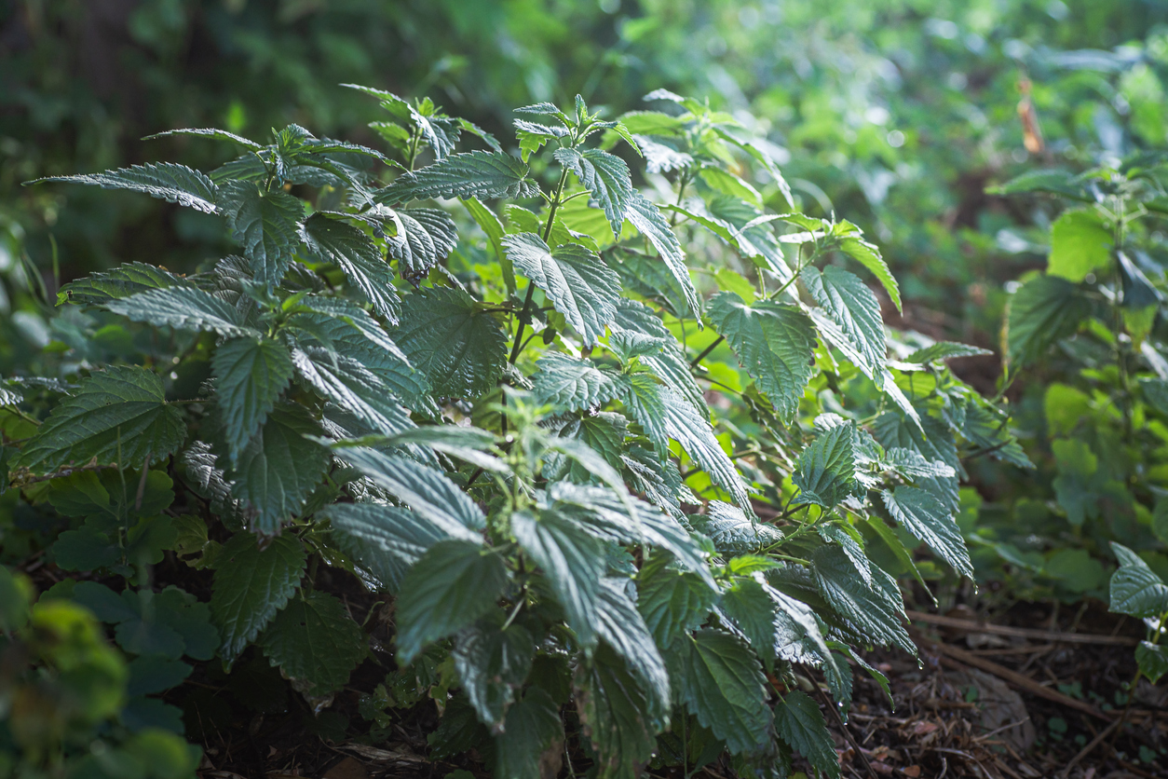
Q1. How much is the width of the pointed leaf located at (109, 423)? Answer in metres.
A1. 0.044 m

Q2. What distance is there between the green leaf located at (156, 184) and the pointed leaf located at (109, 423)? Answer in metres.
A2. 0.112 m

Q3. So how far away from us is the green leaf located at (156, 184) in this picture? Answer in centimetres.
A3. 43.6 cm

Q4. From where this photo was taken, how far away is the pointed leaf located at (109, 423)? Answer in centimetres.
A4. 42.4 cm

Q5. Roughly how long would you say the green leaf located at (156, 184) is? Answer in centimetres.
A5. 8.3 cm

